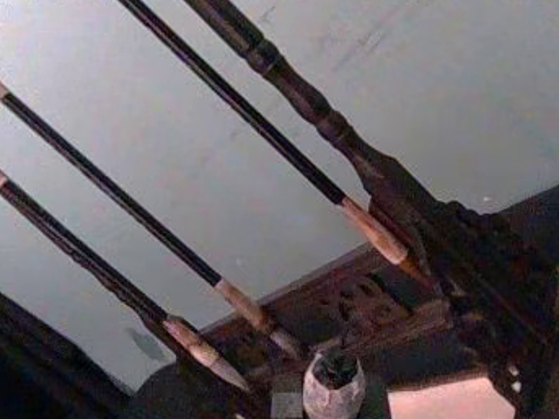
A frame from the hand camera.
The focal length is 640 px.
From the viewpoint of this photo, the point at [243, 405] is 47.7 centimeters away.
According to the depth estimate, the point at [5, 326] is 106.5 centimeters from the camera.
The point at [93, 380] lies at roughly 110.3 centimeters from the camera.
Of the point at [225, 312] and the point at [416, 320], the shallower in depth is the point at [416, 320].
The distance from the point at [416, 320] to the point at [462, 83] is 17.2 centimeters.
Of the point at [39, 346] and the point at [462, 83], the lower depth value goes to the point at [462, 83].
